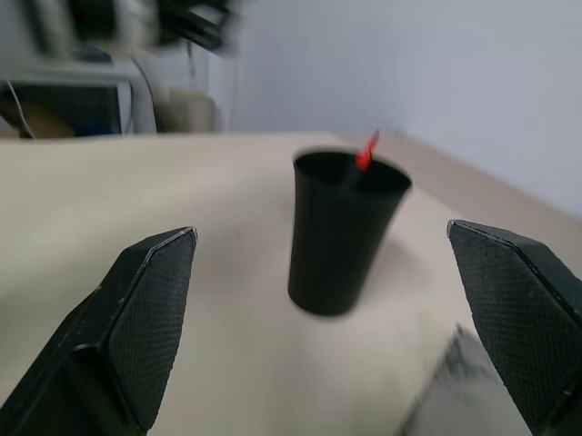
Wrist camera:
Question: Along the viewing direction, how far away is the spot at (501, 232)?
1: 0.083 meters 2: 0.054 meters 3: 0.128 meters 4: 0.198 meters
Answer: 1: 0.083 meters

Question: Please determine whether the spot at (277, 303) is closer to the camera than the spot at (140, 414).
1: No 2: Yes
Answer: 1: No

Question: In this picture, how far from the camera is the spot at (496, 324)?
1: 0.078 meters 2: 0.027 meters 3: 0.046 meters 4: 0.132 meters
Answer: 1: 0.078 meters

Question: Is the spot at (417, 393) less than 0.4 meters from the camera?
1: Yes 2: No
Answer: 1: Yes

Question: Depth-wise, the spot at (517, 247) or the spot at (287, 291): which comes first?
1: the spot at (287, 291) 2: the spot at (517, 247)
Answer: 2: the spot at (517, 247)

